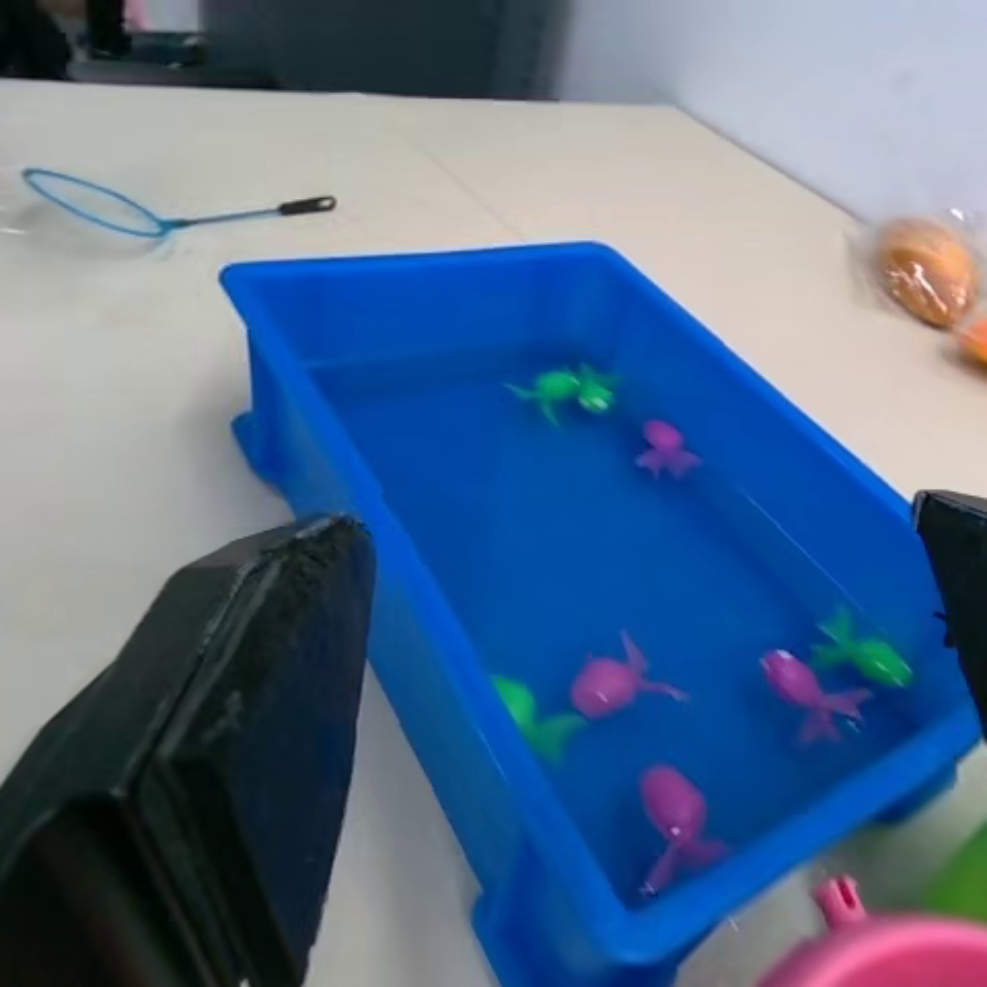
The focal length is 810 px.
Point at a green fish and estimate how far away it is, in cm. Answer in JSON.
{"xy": [872, 656], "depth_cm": 30.1}
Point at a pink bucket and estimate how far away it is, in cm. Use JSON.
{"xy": [868, 951], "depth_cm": 15.8}
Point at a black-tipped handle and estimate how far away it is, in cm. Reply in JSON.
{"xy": [319, 204], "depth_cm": 53.4}
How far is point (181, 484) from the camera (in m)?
0.318
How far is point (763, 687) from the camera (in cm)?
29.1
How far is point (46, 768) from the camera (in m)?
0.056
